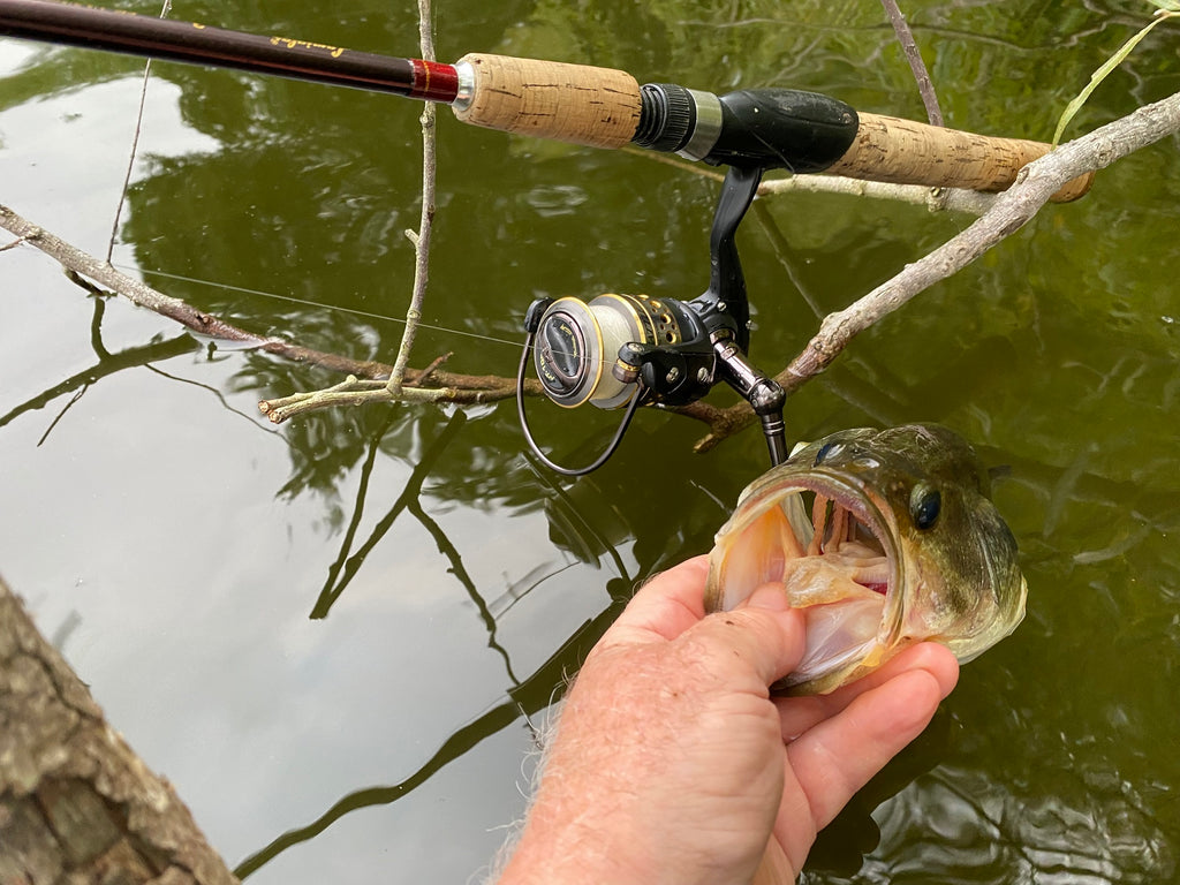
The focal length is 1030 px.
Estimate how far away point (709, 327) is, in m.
0.411
